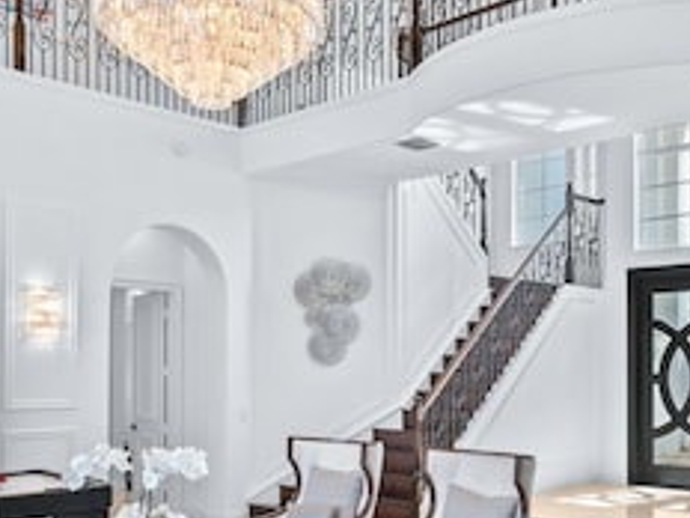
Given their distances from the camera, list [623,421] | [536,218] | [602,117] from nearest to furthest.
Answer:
[602,117]
[623,421]
[536,218]

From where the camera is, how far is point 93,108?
7.25 meters

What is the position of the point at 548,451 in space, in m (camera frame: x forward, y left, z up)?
(8.81, -2.03, -1.91)

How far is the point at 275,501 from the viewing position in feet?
26.7

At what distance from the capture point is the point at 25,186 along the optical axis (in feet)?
22.3

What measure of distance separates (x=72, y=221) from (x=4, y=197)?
21.1 inches

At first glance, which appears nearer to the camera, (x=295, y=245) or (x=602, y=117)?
(x=602, y=117)

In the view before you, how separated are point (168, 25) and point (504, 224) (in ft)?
25.3

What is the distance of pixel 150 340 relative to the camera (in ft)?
29.5

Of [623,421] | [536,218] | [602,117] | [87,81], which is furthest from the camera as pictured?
[536,218]

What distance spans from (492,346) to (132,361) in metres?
3.59

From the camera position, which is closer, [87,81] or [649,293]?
[87,81]

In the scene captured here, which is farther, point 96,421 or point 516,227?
point 516,227

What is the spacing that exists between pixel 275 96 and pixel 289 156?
898mm

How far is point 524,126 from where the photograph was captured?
6638mm

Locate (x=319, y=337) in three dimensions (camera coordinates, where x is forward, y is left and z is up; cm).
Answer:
(878, 23, -78)

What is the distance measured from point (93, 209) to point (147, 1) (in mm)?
3230

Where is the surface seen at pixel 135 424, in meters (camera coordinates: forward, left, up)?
(8.98, 2.07, -1.66)

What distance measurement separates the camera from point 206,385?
825cm

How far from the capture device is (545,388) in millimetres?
8870

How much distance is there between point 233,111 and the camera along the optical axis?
27.8 feet

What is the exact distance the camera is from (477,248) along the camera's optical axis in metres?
10.4

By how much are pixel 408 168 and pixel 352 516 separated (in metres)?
3.73
